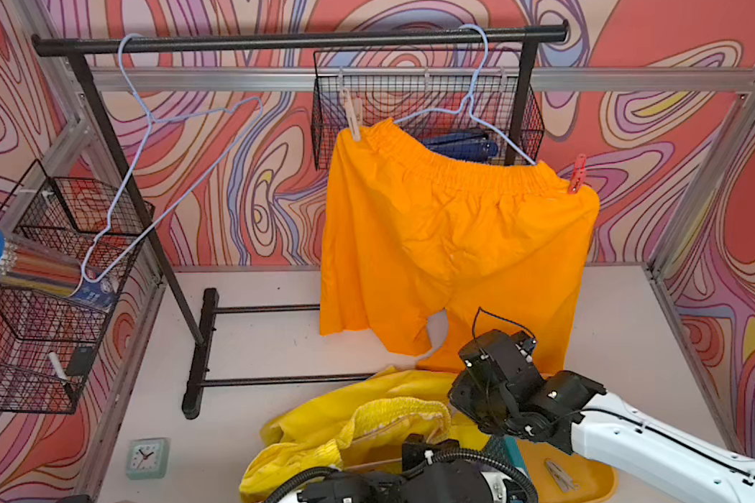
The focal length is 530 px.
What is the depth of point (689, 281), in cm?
115.5
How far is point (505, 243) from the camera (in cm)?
76.6
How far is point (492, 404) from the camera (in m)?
0.629
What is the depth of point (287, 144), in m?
1.032
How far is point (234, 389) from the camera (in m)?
1.036
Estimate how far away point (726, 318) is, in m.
1.023
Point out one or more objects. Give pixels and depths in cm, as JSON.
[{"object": "grey clothespin in tray", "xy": [565, 481], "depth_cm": 87.4}, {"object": "beige clothespin", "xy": [355, 111], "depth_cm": 76.6}, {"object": "red clothespin", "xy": [582, 167], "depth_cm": 105.1}, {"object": "mint small clock", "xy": [150, 457], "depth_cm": 90.9}]
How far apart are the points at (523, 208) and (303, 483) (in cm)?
45.4
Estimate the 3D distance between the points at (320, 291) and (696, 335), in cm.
80.8
